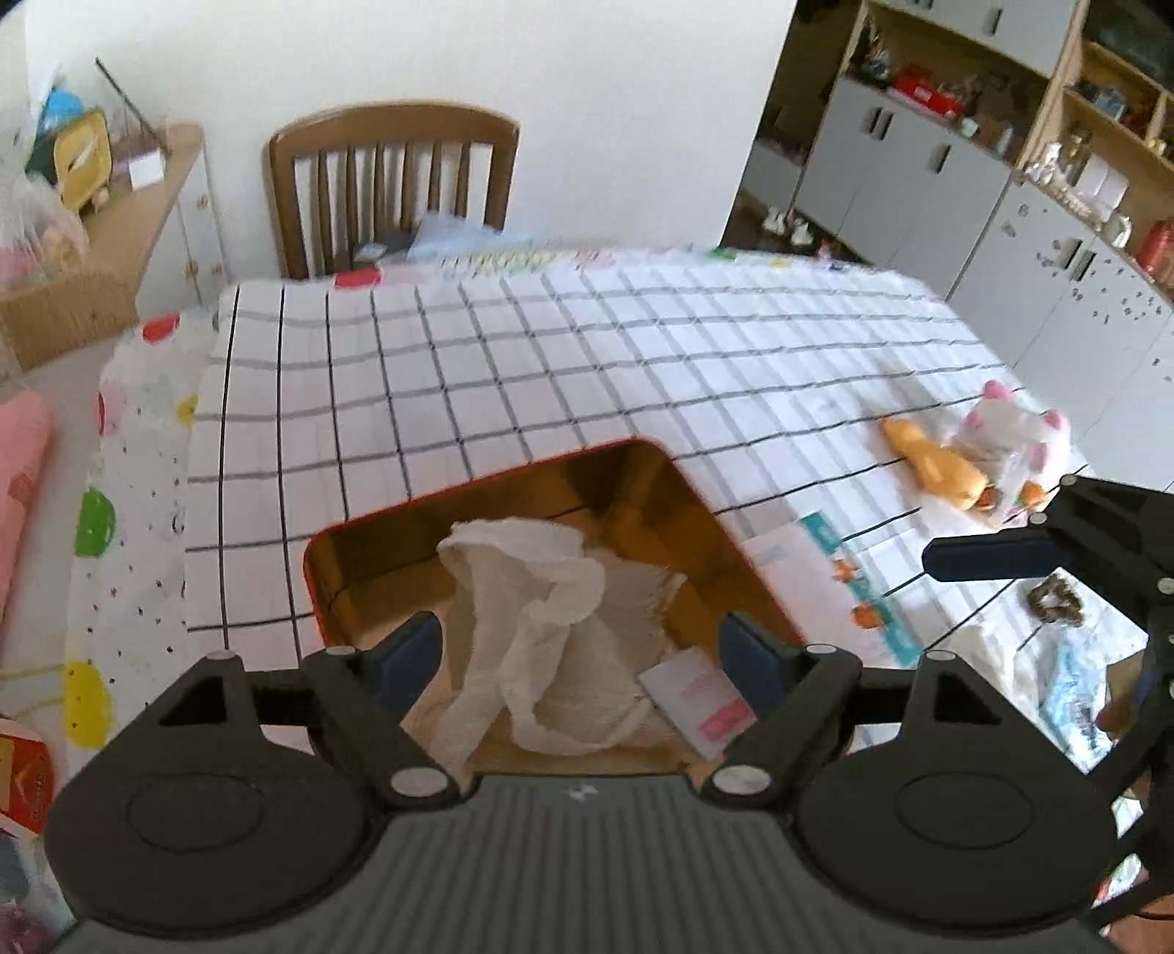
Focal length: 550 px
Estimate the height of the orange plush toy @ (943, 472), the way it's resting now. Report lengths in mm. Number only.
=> 43
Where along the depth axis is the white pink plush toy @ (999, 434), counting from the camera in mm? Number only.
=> 381
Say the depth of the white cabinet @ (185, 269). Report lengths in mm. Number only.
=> 556
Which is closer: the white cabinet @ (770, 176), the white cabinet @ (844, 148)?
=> white cabinet @ (844, 148)
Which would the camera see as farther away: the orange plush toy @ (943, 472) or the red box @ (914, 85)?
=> red box
